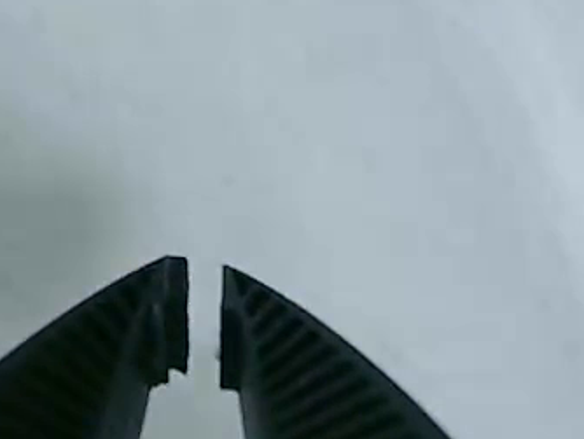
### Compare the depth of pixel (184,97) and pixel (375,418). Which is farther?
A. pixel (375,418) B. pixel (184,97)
B

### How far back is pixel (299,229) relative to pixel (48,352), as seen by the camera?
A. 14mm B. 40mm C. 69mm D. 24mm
C

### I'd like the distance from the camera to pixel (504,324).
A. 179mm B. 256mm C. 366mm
A

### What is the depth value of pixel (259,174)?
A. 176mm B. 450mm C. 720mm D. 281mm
A

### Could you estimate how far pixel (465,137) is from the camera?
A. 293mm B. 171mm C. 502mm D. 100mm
B

